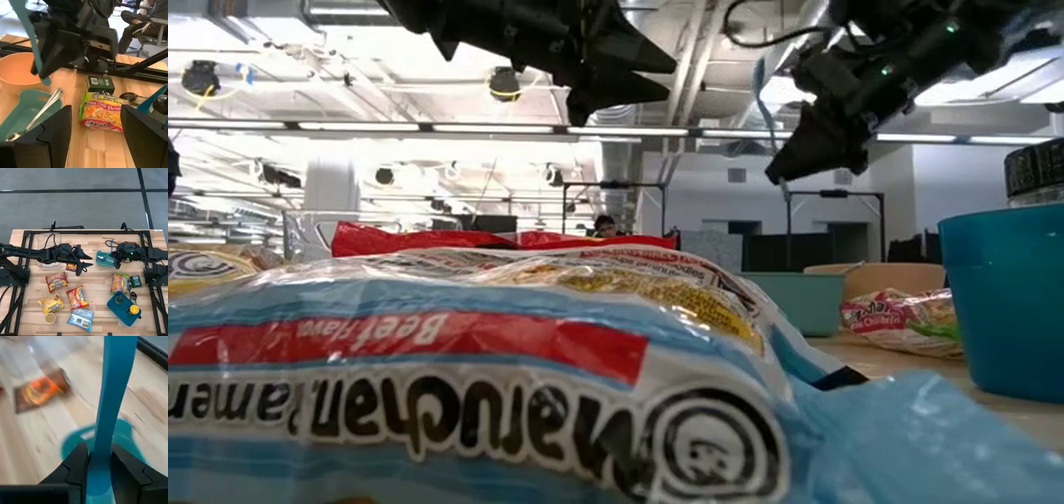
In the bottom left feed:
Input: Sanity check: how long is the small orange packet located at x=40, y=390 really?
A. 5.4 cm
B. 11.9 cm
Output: B. 11.9 cm
